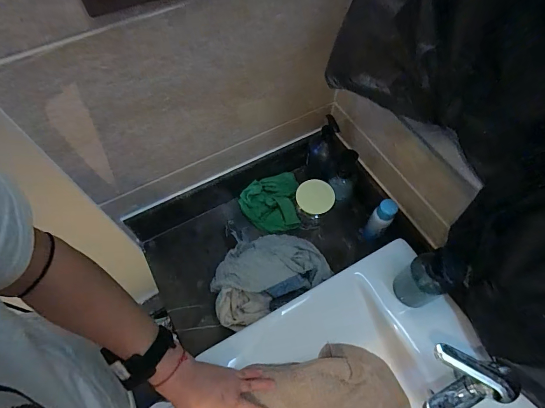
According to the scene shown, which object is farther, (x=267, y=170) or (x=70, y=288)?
(x=267, y=170)

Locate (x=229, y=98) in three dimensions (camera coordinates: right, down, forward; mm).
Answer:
(-74, -184, 576)

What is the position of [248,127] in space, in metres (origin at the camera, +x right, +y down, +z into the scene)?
(-0.048, -0.155, 0.673)

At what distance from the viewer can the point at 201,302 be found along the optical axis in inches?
28.02

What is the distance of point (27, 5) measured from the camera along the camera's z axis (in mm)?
326

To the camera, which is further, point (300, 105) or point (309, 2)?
point (300, 105)

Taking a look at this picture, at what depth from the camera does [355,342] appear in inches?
23.63

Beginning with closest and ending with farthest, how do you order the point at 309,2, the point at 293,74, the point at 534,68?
1. the point at 534,68
2. the point at 309,2
3. the point at 293,74

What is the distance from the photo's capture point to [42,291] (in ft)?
1.194

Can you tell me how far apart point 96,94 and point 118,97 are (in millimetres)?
30

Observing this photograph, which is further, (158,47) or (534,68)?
(158,47)

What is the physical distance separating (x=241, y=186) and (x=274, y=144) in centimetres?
13.1

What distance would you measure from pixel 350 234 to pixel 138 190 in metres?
0.480

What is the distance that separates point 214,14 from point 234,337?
1.619ft

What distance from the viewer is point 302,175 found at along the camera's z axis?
85.5cm

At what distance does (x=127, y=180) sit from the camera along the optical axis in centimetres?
60.5

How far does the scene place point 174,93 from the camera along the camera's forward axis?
0.516 m

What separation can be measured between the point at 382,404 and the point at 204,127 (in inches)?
23.02

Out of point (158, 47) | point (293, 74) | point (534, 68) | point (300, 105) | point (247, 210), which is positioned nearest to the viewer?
point (534, 68)

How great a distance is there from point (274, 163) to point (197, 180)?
0.200 m

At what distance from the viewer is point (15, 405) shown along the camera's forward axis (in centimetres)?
21.6

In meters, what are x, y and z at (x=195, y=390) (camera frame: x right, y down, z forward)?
(-0.101, 0.244, 0.433)

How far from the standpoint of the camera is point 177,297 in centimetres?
71.6
